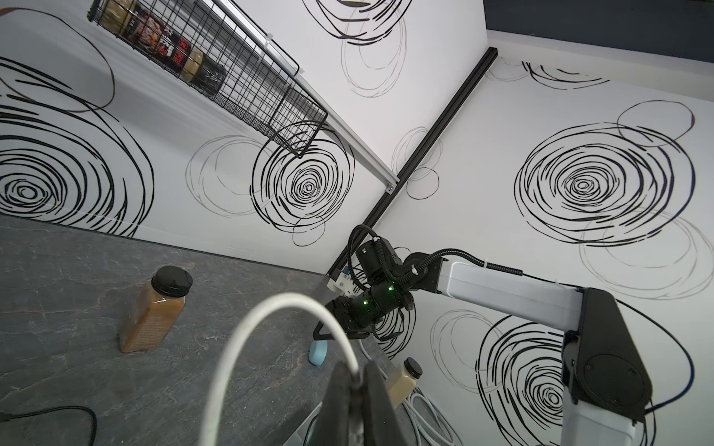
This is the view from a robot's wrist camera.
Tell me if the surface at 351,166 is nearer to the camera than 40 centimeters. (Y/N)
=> N.
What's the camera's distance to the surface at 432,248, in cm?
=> 81.0 centimeters.
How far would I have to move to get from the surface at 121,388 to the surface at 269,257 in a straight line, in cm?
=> 47.5 centimeters.
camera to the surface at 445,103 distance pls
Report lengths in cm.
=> 86.6 centimeters.
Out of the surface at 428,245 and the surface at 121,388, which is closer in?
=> The surface at 121,388.
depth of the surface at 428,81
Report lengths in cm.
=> 76.2 centimeters.
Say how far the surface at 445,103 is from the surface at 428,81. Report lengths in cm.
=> 13.9 centimeters.
